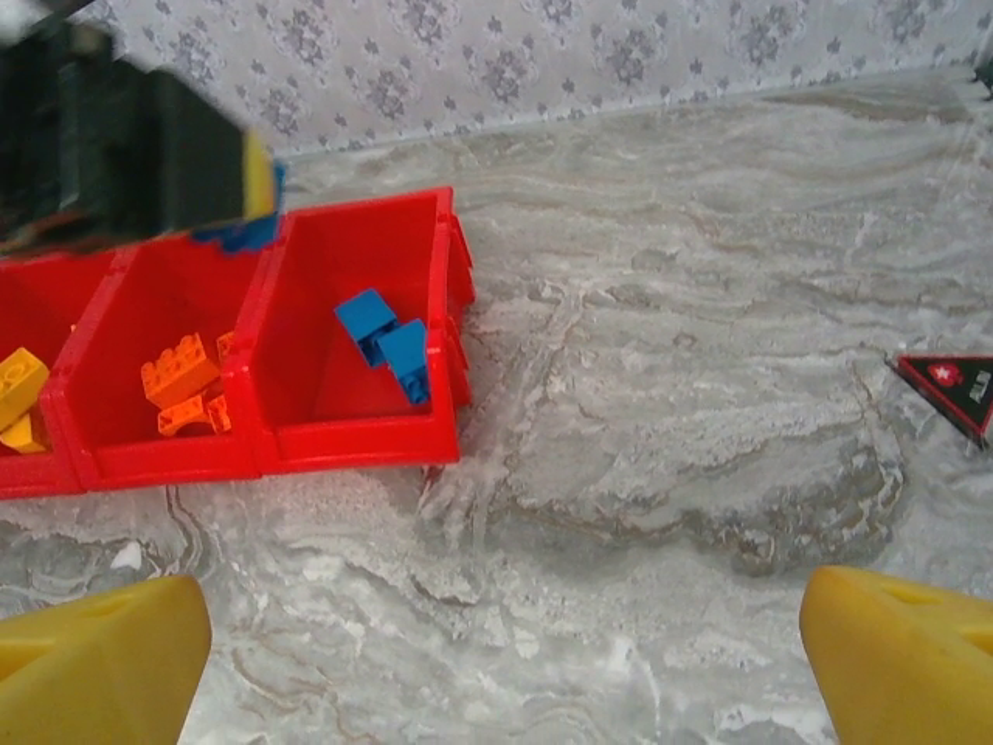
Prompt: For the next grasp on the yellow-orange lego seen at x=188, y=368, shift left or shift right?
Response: left

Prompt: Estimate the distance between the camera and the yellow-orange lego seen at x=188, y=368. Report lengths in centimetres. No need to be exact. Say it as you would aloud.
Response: forty-one centimetres

